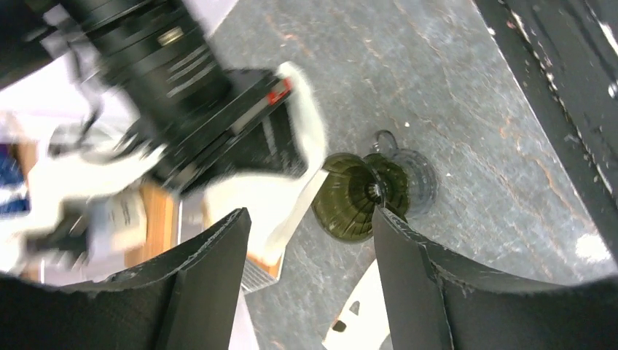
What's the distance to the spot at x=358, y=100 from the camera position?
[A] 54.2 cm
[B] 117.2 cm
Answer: A
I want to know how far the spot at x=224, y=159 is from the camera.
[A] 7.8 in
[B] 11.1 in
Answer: A
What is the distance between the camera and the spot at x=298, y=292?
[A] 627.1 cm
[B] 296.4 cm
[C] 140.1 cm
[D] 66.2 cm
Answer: D
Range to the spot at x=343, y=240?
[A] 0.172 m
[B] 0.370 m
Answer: B
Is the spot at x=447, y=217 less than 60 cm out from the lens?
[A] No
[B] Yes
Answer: B
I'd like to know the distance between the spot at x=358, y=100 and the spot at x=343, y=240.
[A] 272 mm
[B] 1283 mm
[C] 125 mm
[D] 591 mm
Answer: A
